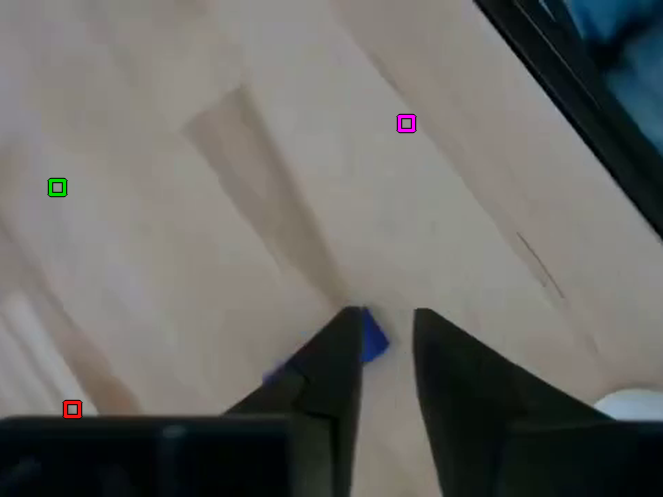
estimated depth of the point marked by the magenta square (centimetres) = 18.5
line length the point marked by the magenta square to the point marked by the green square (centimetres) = 14.9
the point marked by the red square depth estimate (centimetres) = 18.3
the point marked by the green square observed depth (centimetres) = 19.3
